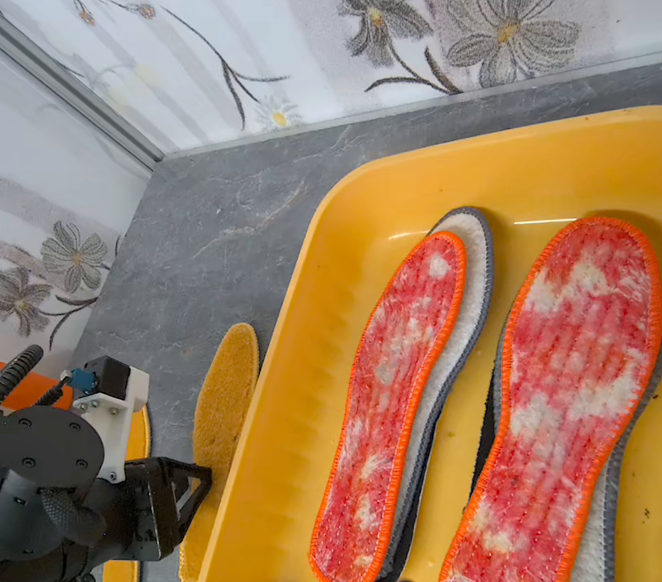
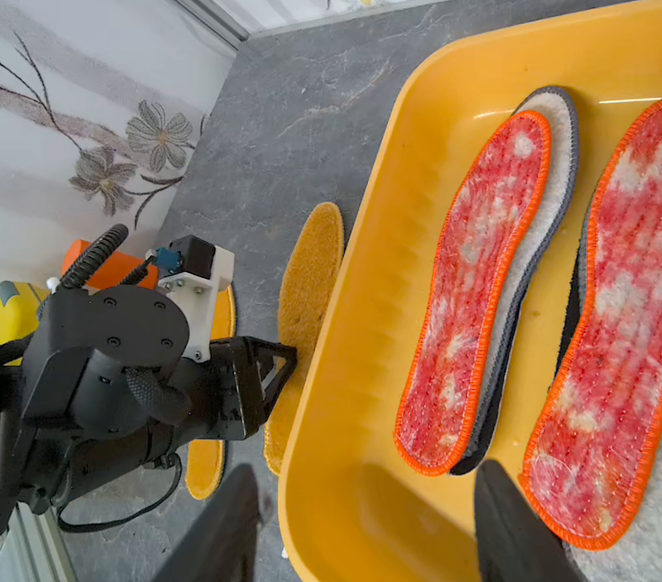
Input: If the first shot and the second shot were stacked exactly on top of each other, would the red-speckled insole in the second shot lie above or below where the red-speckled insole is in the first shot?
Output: above
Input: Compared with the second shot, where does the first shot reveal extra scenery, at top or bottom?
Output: top
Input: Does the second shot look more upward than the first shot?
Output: no
